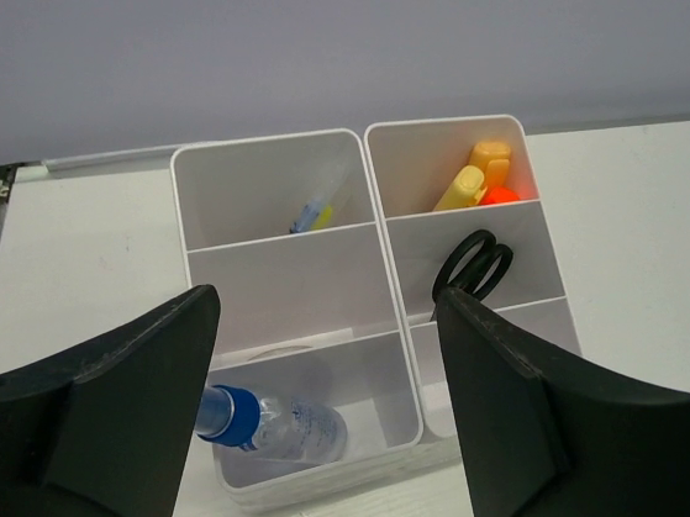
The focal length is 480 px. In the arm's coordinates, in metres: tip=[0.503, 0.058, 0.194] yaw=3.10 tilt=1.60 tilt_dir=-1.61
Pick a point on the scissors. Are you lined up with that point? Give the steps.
Scissors: at (475, 278)
Going straight down, the gripper lands at: (313, 426)
Gap right in the picture ≈ 0.091 m
Gap up in the picture ≈ 0.086 m
Picture right, in the arm's axes = (cos(yaw), sin(yaw)) = (cos(3.10), sin(3.10)) = (-0.999, 0.042)
Picture up, in the arm's axes = (-sin(yaw), cos(yaw)) = (-0.042, -0.999)
Move = gap right × picture right + gap up × picture up = 0.091 × (-0.999, 0.042) + 0.086 × (-0.042, -0.999) = (-0.095, -0.082) m
Goal = tip + move = (0.503, 0.058) + (-0.095, -0.082) = (0.408, -0.024) m
Length of the move = √((-0.095)² + (-0.082)²) = 0.125 m
Lined up (within 0.02 m)? 0.125 ≥ 0.02, so no
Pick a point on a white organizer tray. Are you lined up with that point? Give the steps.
White organizer tray: at (327, 309)
Going straight down, the gripper lands at: (313, 426)
Gap right in the picture ≈ 0.005 m
Gap up in the picture ≈ 0.075 m
Picture right, in the arm's axes = (cos(yaw), sin(yaw)) = (cos(3.10), sin(3.10)) = (-0.999, 0.042)
Picture up, in the arm's axes = (-sin(yaw), cos(yaw)) = (-0.042, -0.999)
Move = gap right × picture right + gap up × picture up = 0.005 × (-0.999, 0.042) + 0.075 × (-0.042, -0.999) = (-0.008, -0.075) m
Goal = tip + move = (0.503, 0.058) + (-0.008, -0.075) = (0.495, -0.017) m
Length of the move = √((-0.008)² + (-0.075)²) = 0.075 m
Lined up (within 0.02 m)? 0.075 ≥ 0.02, so no
